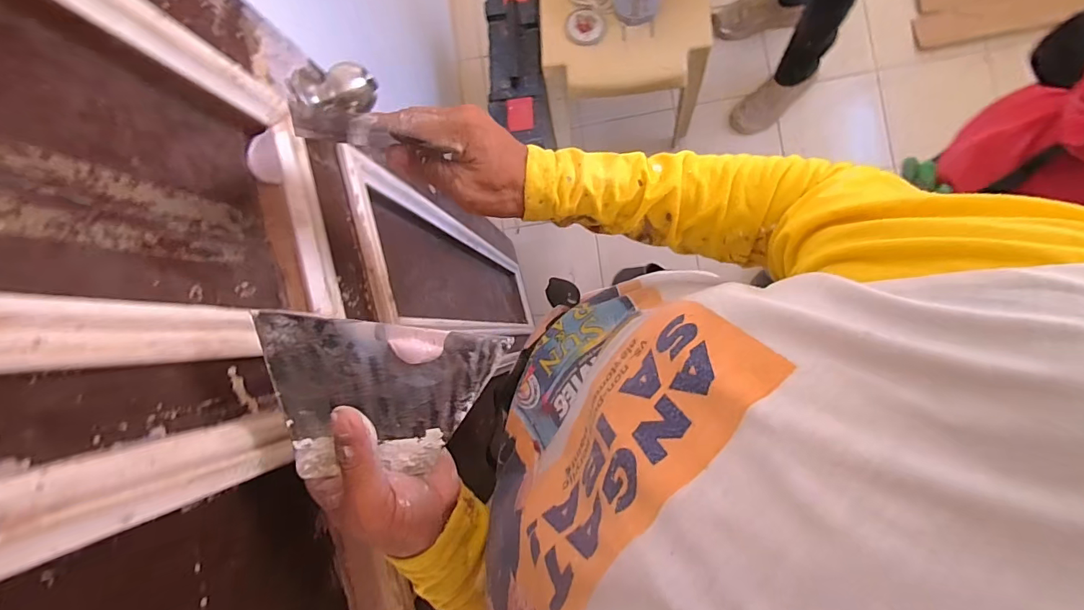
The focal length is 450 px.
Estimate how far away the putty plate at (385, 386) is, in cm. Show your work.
Endpoints: (252, 317), (511, 346)
Physical size: about 15.7 cm
Size in pixels = sqrt((511 - 252)^2 + (346 - 317)^2) = 261 px
Depth = focal length * physical size / size in pixels = 450 * 15.7 / 261 = 27.1 cm
